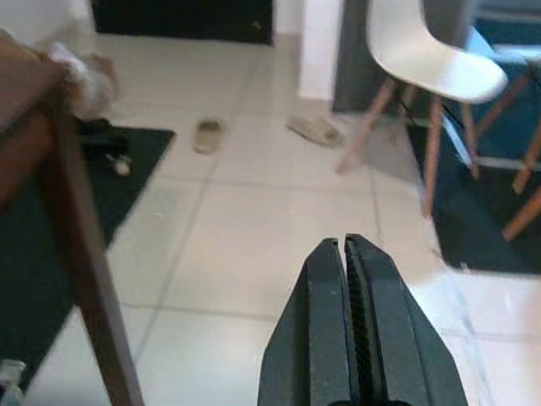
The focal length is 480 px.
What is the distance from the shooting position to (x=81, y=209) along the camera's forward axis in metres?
0.584

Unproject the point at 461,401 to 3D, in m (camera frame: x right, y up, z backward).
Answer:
(0.029, -0.030, -0.071)

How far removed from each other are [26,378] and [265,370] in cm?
105.6

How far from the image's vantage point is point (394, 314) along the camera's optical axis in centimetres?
7.9

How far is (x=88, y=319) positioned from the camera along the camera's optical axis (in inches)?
27.25

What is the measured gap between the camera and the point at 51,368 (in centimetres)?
98.2

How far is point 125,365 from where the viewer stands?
2.565ft

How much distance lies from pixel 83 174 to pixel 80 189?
0.020 meters

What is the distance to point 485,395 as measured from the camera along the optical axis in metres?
0.941

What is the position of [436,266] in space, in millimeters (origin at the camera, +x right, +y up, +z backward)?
(443, -168, -1255)

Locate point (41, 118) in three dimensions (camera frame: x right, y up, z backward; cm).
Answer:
(-23.3, 8.6, -49.3)

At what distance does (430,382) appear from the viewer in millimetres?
71

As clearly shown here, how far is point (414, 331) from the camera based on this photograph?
7.8cm

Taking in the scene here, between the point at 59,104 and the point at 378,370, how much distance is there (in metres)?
0.527

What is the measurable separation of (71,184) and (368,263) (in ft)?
1.721

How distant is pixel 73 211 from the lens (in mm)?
573
